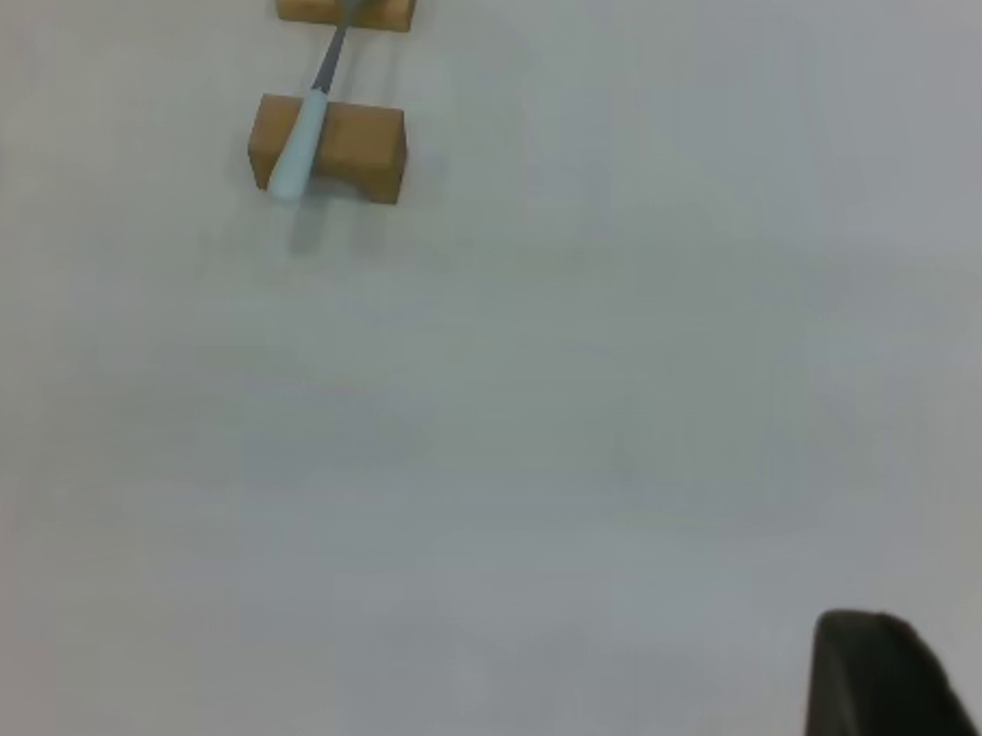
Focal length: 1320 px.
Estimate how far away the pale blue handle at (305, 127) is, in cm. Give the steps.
Actual span ≈ 4.9 cm
Opposite edges: (282, 198), (318, 89)
Apparent span = √((318 - 282)² + (198 - 89)²) = 115 px
Depth = focal length × actual span / apparent span = 1320 × 4.9 / 115 = 56.2 cm
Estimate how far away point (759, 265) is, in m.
0.55
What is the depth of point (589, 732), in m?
0.46
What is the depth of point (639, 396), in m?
0.52
